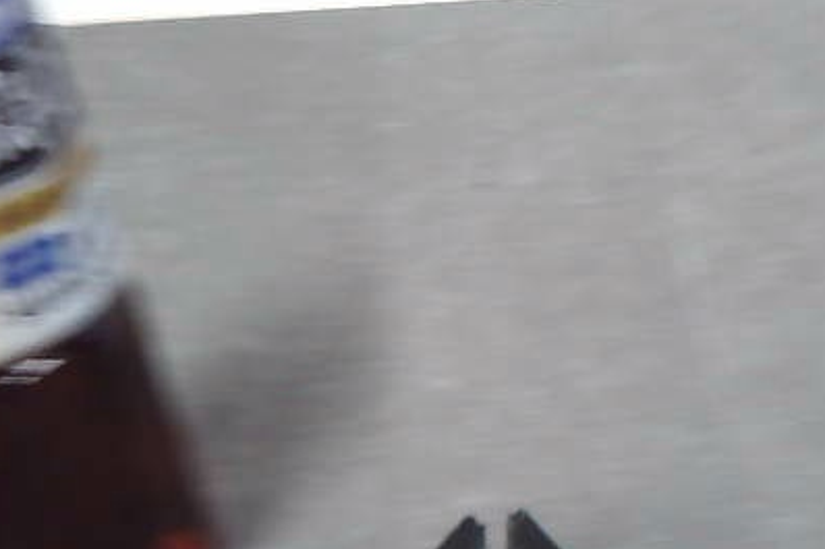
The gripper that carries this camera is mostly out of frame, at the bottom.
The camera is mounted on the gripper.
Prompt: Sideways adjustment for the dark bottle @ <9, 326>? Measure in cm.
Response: 9.7 centimeters to the left

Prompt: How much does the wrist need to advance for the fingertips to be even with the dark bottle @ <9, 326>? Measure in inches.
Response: 2.8 inches

